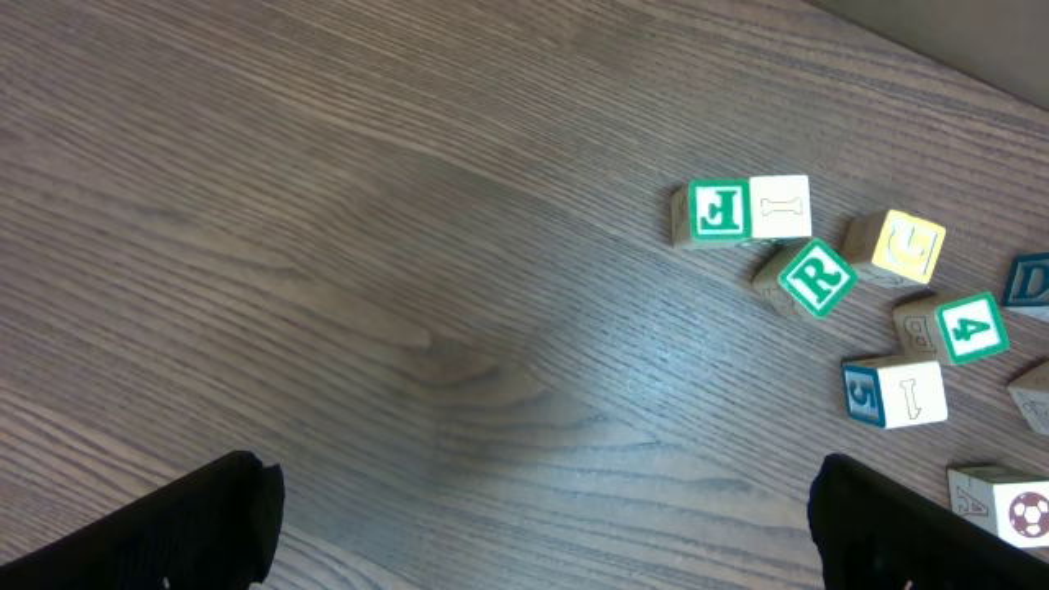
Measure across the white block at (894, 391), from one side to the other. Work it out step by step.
Real span ≈ 3.3 cm
Edge pixels: (890, 358), (899, 426)
Span in the image = √((899 - 890)² + (426 - 358)²) = 69 px
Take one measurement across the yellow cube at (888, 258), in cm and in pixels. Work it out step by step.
Real span ≈ 3.6 cm
Edge pixels: (880, 284), (903, 214)
Span in the image = √((903 - 880)² + (284 - 214)²) = 74 px
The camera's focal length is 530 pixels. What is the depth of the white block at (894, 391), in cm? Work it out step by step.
Depth = focal length · real span / span in the image = 530 · 3.3 / 69 = 25.3 cm
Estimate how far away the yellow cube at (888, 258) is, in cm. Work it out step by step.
Depth = focal length · real span / span in the image = 530 · 3.6 / 74 = 25.8 cm
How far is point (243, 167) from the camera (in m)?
0.286
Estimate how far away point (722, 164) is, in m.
0.290
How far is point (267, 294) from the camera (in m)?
0.283
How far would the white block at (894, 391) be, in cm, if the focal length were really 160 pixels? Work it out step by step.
Depth = focal length · real span / span in the image = 160 · 3.3 / 69 = 7.7 cm
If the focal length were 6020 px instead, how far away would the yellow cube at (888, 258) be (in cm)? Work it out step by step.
Depth = focal length · real span / span in the image = 6020 · 3.6 / 74 = 292.9 cm
